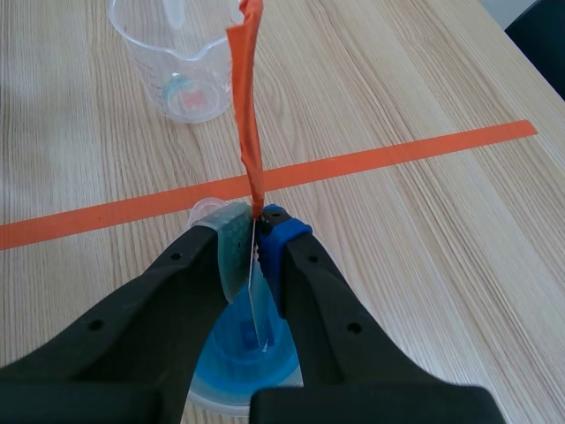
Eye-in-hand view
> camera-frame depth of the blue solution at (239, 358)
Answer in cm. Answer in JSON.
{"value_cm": 21.4}
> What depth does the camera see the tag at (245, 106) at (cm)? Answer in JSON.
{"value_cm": 10.6}
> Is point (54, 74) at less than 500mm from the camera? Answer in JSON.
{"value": true}
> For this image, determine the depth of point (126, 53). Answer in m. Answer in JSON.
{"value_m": 0.333}
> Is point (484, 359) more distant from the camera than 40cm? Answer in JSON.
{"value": false}
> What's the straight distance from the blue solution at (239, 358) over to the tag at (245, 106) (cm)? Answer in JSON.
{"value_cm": 16.5}
